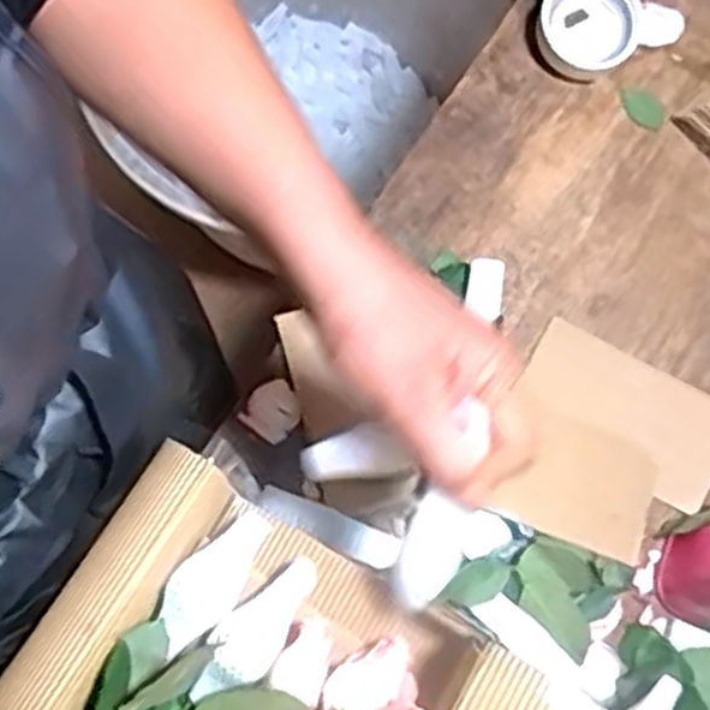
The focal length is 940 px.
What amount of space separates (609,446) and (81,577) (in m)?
0.34

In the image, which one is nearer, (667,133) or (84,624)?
(84,624)

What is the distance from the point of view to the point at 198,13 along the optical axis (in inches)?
16.02

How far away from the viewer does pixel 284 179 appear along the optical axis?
0.40 m

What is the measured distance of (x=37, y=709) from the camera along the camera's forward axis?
396 mm

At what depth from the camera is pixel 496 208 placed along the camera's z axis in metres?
0.65

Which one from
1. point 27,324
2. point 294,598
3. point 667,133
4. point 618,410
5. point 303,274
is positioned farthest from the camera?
point 667,133

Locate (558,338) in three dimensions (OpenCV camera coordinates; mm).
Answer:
(133, -11, 619)

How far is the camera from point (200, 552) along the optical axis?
0.45 m

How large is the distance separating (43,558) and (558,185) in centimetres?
41.2

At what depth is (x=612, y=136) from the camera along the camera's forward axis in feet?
2.16

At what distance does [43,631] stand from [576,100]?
0.49 metres

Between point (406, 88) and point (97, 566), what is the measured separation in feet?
4.11

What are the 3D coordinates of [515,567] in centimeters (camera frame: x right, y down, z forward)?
(9.8, 12.9, 56.5)

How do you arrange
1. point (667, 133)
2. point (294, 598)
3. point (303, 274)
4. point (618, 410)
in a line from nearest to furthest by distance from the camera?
1. point (303, 274)
2. point (294, 598)
3. point (618, 410)
4. point (667, 133)

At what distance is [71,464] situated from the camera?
17.46 inches

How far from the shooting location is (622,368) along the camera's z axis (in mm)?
612

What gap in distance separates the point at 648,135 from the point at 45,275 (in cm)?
50.2

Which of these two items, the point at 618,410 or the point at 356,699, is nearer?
the point at 356,699

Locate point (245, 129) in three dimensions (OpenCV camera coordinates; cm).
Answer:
(-4.5, -9.3, 40.1)

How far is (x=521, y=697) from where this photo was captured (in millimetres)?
383

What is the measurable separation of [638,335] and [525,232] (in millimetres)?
101

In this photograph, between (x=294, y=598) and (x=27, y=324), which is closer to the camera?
(x=27, y=324)
